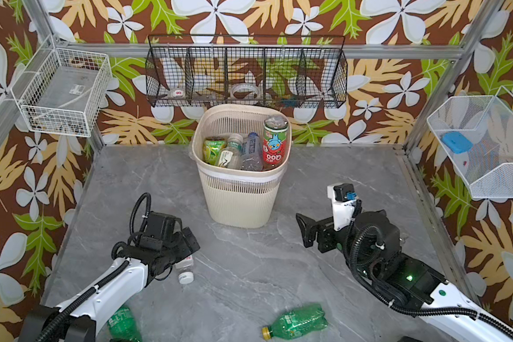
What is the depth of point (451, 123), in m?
1.03
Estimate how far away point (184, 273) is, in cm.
88.0
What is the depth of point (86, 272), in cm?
92.4
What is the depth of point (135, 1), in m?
0.85
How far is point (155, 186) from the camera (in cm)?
111.5
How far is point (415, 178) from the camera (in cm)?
116.8
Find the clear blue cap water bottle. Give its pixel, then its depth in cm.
(251, 157), 84.7 cm
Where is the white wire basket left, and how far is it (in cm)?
(62, 90), 87.0 cm
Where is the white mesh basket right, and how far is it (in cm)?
(496, 149), 83.4 cm
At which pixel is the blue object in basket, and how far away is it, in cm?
(455, 141), 87.4 cm
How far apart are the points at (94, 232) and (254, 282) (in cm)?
51.8
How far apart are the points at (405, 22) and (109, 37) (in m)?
0.83
